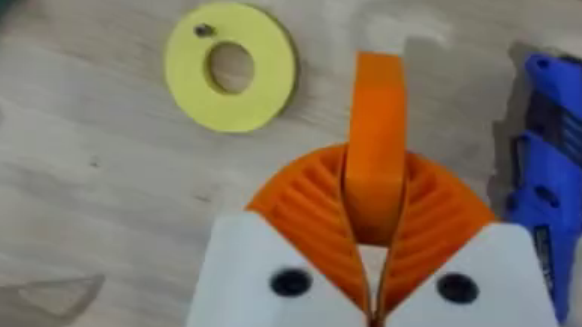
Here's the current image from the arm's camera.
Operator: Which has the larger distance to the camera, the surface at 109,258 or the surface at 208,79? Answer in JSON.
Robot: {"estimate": "surface at 109,258"}
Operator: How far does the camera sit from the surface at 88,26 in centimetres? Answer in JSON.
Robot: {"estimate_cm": 41.1}
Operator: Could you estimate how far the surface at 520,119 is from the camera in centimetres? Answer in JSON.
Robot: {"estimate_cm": 37.4}
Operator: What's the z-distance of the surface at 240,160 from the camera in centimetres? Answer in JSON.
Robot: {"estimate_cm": 41.7}
